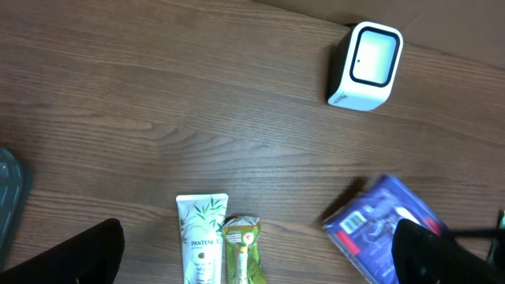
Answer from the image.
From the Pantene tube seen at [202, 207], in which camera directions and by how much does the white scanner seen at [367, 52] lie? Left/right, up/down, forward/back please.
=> right 10.0 in, up 9.4 in, forward 0.8 in
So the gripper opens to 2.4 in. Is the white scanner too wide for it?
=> yep
